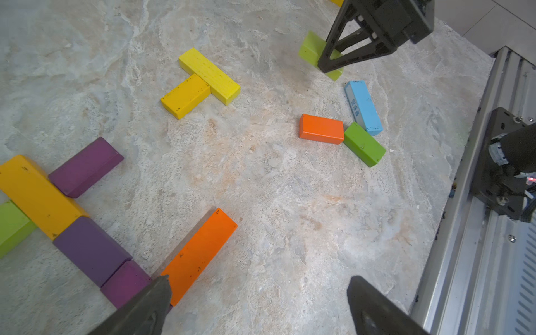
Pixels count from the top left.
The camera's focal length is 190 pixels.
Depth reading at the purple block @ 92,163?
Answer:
Around 0.189m.
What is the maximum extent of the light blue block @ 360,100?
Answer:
Around 0.087m.
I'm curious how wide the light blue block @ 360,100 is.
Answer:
Around 0.033m.
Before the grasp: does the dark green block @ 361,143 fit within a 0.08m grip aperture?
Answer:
Yes.
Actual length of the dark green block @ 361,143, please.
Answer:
Around 0.058m.
